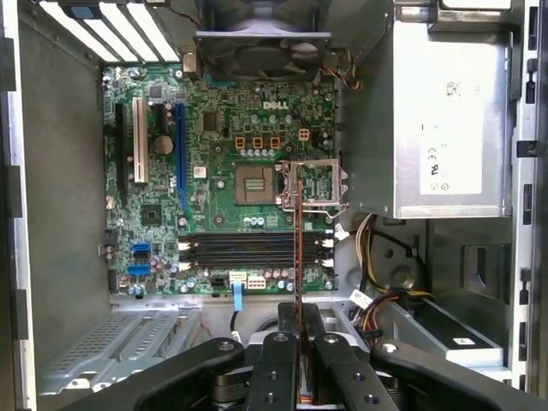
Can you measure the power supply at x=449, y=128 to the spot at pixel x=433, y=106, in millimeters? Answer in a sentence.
In the real scene, the power supply at x=449, y=128 and the spot at pixel x=433, y=106 are separated by 19 millimeters, point to point.
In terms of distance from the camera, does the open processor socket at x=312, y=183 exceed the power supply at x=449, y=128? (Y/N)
Y
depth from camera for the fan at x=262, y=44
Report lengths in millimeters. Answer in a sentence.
From where the picture was taken, the fan at x=262, y=44 is about 235 millimeters away.
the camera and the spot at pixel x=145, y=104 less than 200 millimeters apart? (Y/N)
N
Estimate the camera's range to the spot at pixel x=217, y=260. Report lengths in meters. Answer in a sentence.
The depth of the spot at pixel x=217, y=260 is 0.363 meters.
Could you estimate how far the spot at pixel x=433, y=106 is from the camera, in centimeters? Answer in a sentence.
The estimated depth of the spot at pixel x=433, y=106 from the camera is 22.3 centimeters.
